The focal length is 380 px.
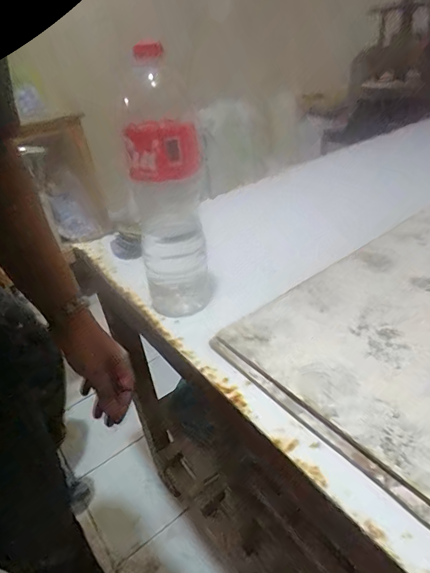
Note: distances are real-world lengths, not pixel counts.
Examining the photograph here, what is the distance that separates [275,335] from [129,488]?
37.66 inches

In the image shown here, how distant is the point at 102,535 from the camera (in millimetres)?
1064

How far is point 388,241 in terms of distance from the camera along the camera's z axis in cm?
64.5

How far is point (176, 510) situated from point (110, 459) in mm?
274

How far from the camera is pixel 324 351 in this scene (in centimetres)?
42.7

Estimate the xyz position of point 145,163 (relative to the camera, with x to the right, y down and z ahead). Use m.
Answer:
(-0.077, -0.136, 0.422)

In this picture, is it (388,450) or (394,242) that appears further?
(394,242)

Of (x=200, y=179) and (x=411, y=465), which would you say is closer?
(x=411, y=465)

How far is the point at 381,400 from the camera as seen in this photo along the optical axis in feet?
1.20

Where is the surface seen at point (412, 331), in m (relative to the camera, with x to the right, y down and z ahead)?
(0.229, 0.052, 0.441)

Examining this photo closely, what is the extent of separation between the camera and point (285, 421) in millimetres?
373

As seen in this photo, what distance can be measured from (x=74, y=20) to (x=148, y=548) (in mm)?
1181

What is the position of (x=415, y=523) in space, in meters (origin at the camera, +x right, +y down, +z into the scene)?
(0.149, 0.177, 0.283)

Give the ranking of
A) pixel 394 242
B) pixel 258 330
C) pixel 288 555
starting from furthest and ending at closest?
pixel 288 555
pixel 394 242
pixel 258 330

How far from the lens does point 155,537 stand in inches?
41.45

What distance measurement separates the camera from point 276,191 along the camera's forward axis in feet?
1.97

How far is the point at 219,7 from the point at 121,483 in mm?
1223

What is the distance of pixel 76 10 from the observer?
411 millimetres

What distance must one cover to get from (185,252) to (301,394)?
235mm

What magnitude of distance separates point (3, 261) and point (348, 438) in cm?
42.1

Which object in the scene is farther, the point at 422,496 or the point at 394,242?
the point at 394,242

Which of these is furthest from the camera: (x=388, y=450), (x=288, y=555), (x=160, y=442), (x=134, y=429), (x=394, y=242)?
(x=134, y=429)

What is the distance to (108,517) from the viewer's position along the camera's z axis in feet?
3.61
